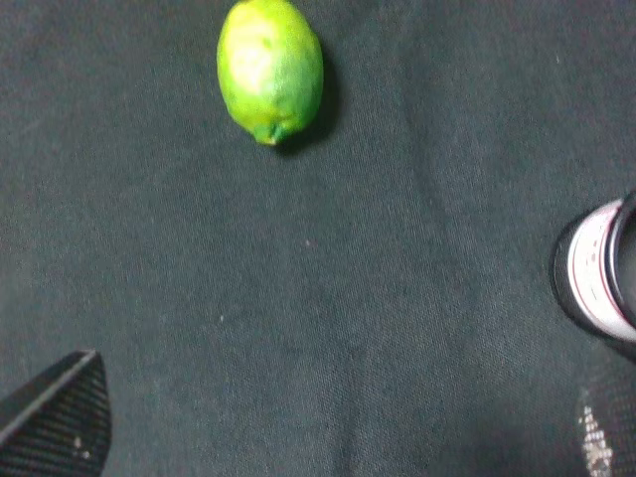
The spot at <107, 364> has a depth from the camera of 38.2cm.
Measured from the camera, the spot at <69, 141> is 40.1cm away.
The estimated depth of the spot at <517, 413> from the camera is 36.7cm.
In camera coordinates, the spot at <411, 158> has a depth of 39.0cm.
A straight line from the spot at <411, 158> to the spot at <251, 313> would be 14.3cm long.
